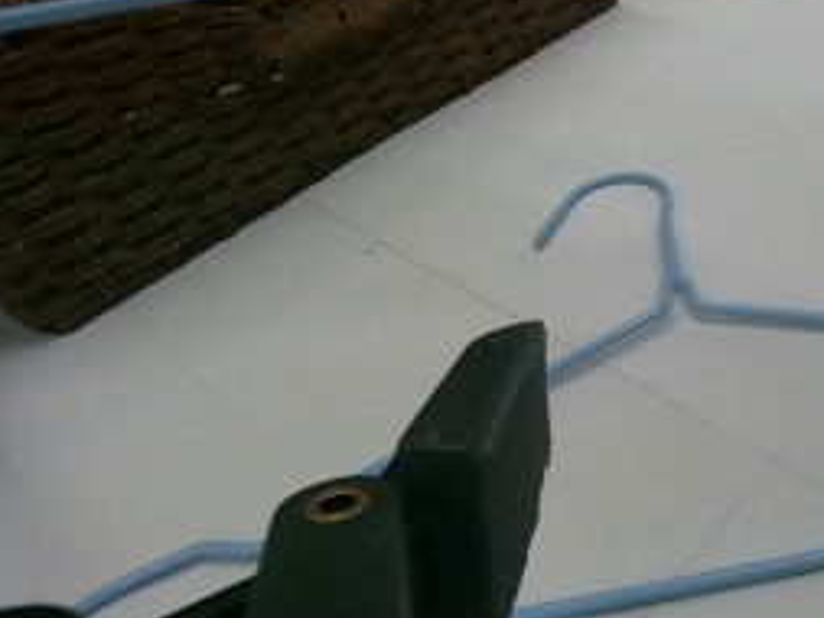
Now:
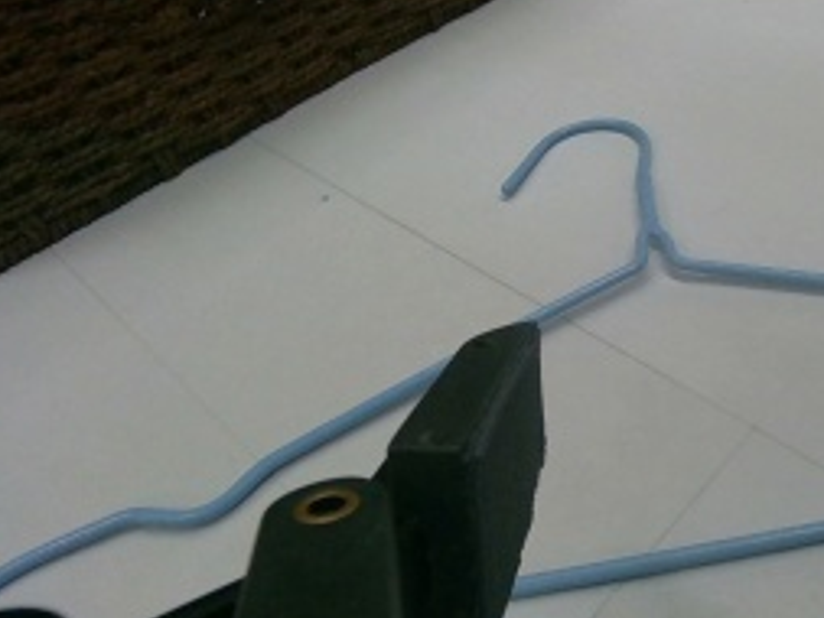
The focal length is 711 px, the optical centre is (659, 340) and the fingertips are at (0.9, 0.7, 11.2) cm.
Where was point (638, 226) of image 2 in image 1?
[662, 272]
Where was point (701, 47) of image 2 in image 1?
[718, 102]
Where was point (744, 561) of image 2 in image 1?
[767, 583]
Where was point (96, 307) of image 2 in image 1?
[164, 357]
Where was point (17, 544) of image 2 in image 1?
[100, 576]
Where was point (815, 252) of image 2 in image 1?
out of view
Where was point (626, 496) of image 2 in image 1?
[657, 524]
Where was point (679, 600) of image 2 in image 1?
out of view
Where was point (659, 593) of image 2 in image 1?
[688, 615]
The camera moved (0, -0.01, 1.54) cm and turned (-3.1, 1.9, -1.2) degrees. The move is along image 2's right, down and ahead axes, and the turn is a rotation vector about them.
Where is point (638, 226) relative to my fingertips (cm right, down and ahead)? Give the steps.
In image 1: (662, 272)
Lens distortion: small
With the camera's turn undone = (662, 272) rotated by (3.1, -1.9, 1.2) degrees = (640, 233)
Shift in y = 233 - 226 = 7 px, too small to triangulate
Depth: about 25.5 cm
Right of the camera = (x - centre x) * depth / focal length = (638 - 659) * 25.5 / 711 = -0.8 cm
Down from the camera = (y - centre y) * depth / focal length = (226 - 340) * 25.5 / 711 = -4.1 cm
Offset = (right, down, depth) - fingertips = (-0.8, -4.1, 25.5) - (0.9, 0.7, 11.2) = (-1.7, -4.8, 14.3) cm
Between the fingers? no
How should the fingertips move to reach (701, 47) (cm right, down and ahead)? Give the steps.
In image 1: (718, 102)
Lens distortion: small
With the camera's turn undone = (718, 102) rotated by (3.1, -1.9, 1.2) degrees = (701, 60)
Shift in y = 60 - 47 = 13 px
Pixels from centre = 60 - 340 = -280 px
Depth = (focal length * move down - pixels from centre * move ahead) / shift = (711 * (-0.01) - (-280) * 1.54) / 13 = (-7.11 - (-431.2)) / 13 = 424.09 / 13 = 32.6 cm
Right of the camera = (x - centre x) * depth / focal length = (701 - 659) * 32.6 / 711 = 1.9 cm
Down from the camera = (y - centre y) * depth / focal length = (47 - 340) * 32.6 / 711 = -13.4 cm
Offset = (right, down, depth) - fingertips = (1.9, -13.4, 32.6) - (0.9, 0.7, 11.2) = (1.0, -14.1, 21.4) cm
Between the fingers? no
